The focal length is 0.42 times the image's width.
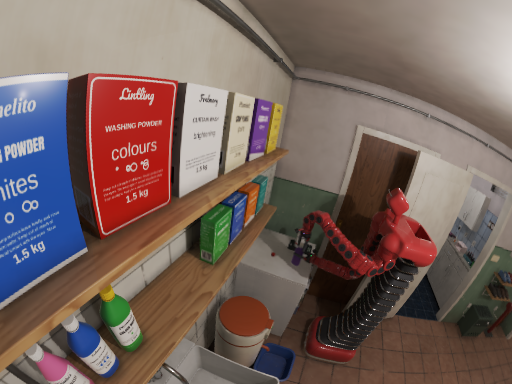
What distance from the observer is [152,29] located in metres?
0.363

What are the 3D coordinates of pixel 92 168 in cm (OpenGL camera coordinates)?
(-22.8, 3.3, -23.4)

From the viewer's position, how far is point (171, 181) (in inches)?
17.70

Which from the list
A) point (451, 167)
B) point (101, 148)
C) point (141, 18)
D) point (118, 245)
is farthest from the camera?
point (451, 167)

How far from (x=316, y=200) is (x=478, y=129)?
1.901m

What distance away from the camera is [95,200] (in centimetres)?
25.1

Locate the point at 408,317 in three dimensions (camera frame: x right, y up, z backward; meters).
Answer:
(2.075, -1.707, -2.007)

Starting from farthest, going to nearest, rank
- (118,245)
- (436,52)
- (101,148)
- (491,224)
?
1. (491,224)
2. (436,52)
3. (118,245)
4. (101,148)

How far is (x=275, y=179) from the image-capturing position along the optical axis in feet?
6.896

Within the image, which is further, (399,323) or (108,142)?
(399,323)

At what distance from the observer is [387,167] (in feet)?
5.437

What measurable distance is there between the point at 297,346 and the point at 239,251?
1590mm

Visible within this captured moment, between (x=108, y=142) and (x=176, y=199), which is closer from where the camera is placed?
(x=108, y=142)

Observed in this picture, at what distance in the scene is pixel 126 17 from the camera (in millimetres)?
284

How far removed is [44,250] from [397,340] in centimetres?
300.7

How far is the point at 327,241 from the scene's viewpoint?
6.844 feet

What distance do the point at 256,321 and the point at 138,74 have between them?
4.657 ft

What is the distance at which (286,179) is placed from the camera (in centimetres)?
206.3

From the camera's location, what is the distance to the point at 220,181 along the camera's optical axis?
59.1 cm

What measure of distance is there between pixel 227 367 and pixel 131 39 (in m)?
1.416

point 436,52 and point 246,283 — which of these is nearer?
point 436,52

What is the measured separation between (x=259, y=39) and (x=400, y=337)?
315.6cm

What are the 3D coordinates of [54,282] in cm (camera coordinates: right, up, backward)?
(-26.5, -11.9, -17.1)
